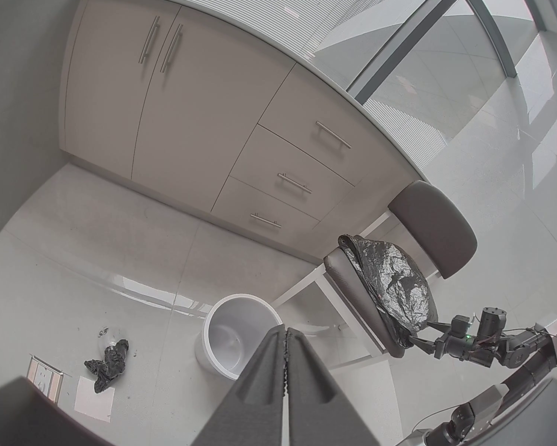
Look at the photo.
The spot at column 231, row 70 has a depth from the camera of 45 centimetres.
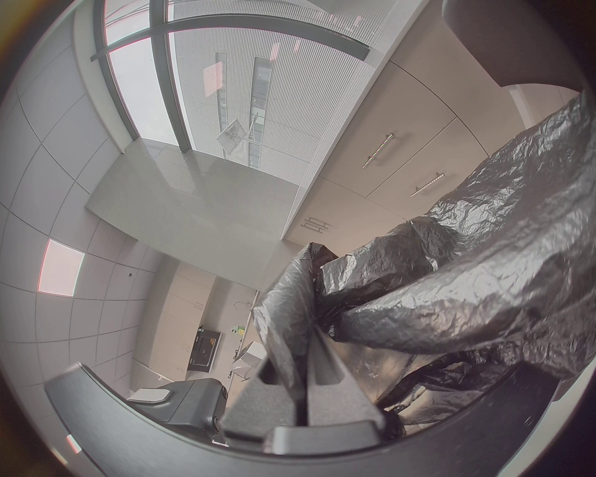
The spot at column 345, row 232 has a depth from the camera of 95 centimetres.
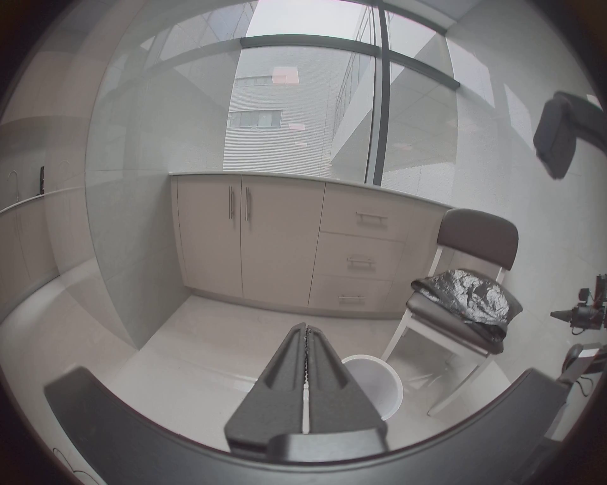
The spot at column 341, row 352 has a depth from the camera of 73 centimetres.
